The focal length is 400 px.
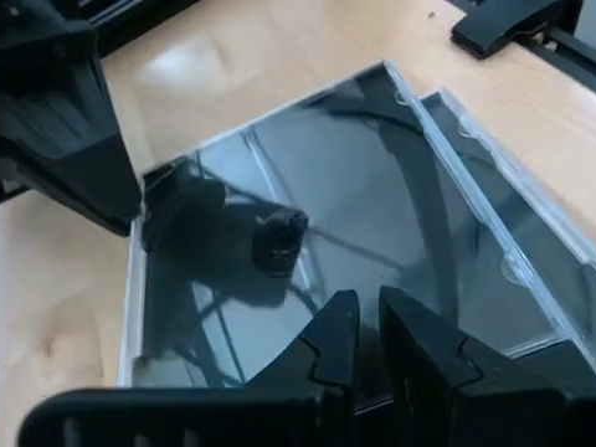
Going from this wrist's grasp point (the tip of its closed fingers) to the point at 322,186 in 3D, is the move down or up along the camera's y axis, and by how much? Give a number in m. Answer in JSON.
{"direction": "up", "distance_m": 0.035}

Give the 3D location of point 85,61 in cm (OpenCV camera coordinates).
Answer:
(-8.3, -6.3, 16.3)

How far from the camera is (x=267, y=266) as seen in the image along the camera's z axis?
155 millimetres

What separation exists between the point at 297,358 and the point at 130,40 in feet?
0.956

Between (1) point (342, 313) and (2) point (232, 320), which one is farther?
(2) point (232, 320)

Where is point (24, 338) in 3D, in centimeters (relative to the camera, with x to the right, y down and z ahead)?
(-11.8, 5.0, 18.2)

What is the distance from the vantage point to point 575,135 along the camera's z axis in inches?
5.27

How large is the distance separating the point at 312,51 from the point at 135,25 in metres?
0.154

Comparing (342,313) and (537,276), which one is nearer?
(342,313)

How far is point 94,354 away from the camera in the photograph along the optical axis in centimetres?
16.3

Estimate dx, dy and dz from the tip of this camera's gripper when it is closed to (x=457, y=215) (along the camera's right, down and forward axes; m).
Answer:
(0.037, -0.023, 0.028)

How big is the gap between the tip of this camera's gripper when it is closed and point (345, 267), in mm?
34

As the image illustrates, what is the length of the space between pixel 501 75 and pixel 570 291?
0.094 m

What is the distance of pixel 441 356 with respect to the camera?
0.065m

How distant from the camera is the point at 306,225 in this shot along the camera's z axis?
0.514 ft

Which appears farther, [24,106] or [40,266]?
[40,266]

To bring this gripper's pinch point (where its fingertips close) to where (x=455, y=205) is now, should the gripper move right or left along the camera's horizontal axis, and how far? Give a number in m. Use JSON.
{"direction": "right", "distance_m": 0.037}

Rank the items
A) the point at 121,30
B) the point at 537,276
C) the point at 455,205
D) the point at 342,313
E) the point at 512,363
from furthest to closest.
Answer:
the point at 121,30
the point at 455,205
the point at 537,276
the point at 342,313
the point at 512,363

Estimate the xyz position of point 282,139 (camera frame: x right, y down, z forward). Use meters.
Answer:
(-0.007, -0.038, 0.186)

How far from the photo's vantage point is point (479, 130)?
0.491 feet

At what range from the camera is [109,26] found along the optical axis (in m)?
0.293

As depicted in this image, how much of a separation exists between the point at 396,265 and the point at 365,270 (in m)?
0.011

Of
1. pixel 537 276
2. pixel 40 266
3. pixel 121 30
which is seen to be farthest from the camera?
pixel 121 30

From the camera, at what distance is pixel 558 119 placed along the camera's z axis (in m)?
0.140

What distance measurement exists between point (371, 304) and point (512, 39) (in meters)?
0.132

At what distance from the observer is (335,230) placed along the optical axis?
15.1 centimetres

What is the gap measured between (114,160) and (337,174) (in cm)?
8.6
